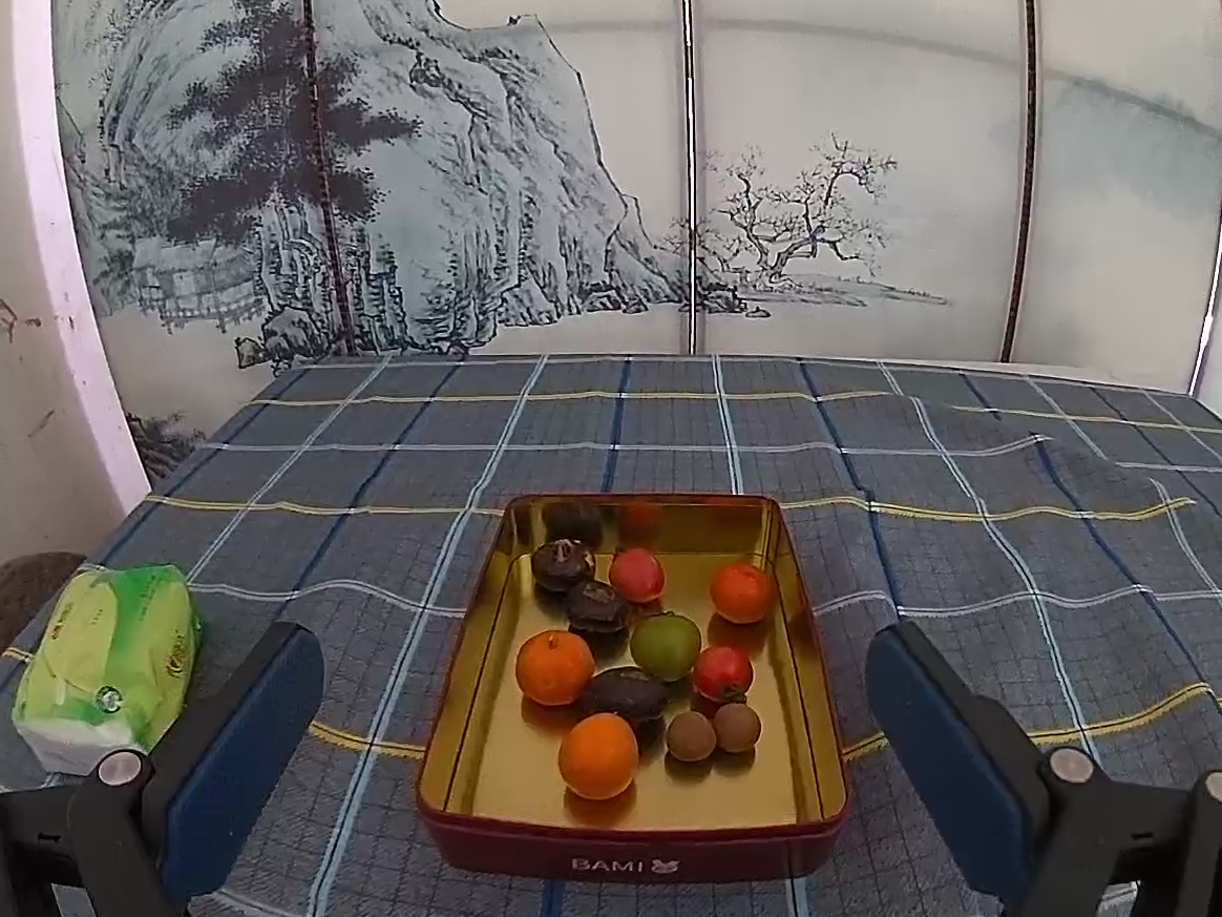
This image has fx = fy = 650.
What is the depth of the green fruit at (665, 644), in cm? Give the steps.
Physical size ≈ 3.5 cm
Opposite edges: (635, 630), (695, 659)
Apparent size = √((695 - 635)² + (659 - 630)²) = 67 px
Distance = focal length × physical size / apparent size = 650 × 3.5 / 67 = 34.0 cm
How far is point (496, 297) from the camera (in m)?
0.876
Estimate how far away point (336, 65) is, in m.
0.703
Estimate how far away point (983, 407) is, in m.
0.631
